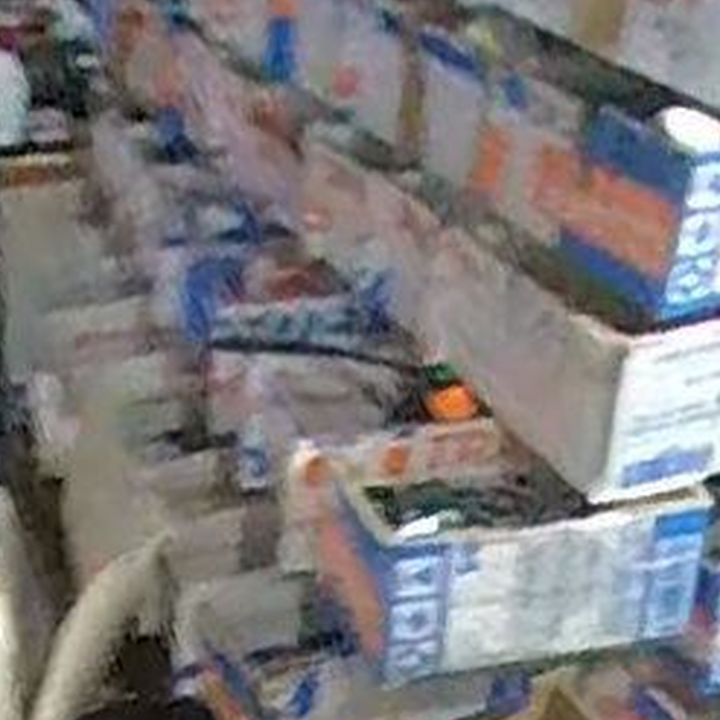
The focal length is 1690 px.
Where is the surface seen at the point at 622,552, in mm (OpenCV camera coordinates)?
(114, 83, 724)

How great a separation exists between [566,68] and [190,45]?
348 mm

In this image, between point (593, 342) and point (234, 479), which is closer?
point (593, 342)

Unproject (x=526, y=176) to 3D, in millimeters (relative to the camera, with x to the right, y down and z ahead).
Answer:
(74, -81, 757)

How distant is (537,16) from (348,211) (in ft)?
0.486

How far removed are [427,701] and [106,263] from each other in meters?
0.448

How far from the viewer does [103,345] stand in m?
1.040

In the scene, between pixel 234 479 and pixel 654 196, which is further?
pixel 234 479

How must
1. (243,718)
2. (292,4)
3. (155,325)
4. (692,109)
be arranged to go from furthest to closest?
(155,325) > (292,4) > (243,718) > (692,109)

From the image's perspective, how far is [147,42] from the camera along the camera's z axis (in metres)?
1.035

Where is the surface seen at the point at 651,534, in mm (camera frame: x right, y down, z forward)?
(127, 76, 730)

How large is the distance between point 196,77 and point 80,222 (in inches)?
11.17

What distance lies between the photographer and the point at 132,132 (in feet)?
3.524

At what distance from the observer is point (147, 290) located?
3.426ft

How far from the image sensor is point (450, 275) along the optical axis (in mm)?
793

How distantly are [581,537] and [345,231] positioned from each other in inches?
8.35

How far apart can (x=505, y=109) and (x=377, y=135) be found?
113 mm

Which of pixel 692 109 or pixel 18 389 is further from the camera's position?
pixel 18 389

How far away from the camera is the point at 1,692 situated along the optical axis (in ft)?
2.904

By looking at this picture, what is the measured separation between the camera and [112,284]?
110.4cm

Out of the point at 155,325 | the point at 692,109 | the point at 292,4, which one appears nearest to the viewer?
the point at 692,109

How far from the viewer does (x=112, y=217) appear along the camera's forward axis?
1.116 m

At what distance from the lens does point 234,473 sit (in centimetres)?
87.4
